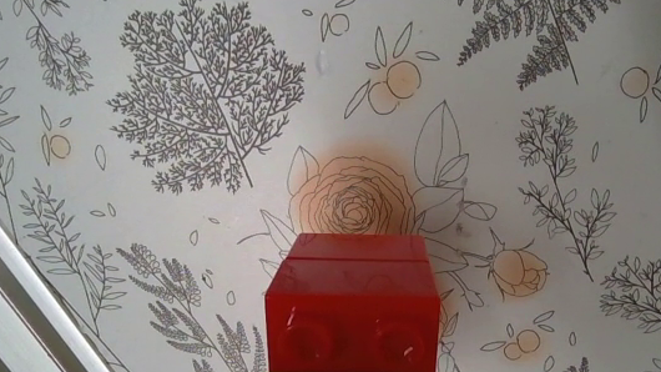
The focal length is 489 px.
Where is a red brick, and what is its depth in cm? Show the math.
Position in the image: (350, 316)
Endpoints: (267, 316), (437, 320)
Size in the image = √((437 − 267)² + (320 − 316)²) = 170 px
Physical size ≈ 3.2 cm
Distance from the camera = focal length × physical size ÷ size in the image = 489 × 3.2 ÷ 170 = 9.2 cm
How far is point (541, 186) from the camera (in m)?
0.152
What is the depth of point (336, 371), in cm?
9.3
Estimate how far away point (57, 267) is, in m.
0.176
